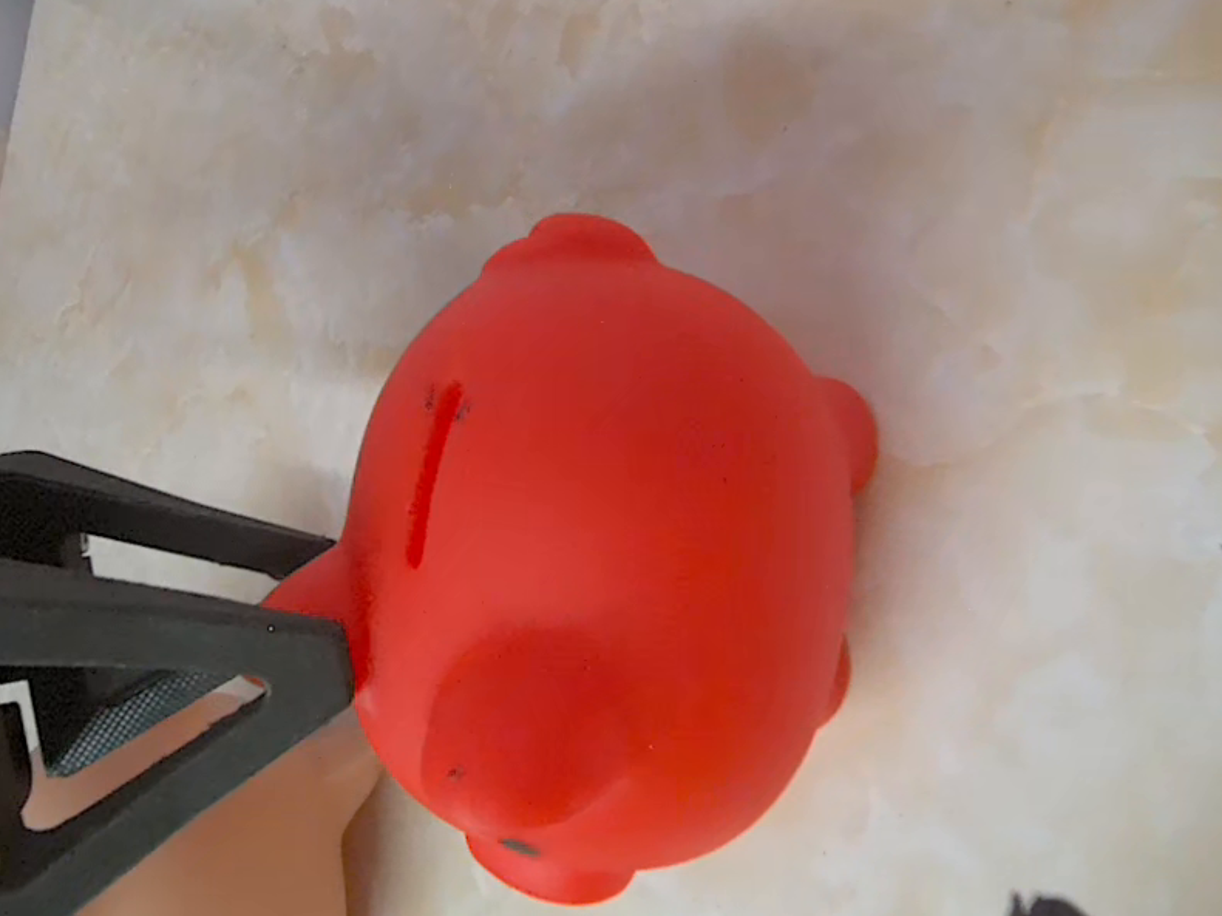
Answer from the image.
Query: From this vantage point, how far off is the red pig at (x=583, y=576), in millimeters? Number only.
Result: 171
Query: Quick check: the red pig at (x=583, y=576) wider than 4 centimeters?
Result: Yes.
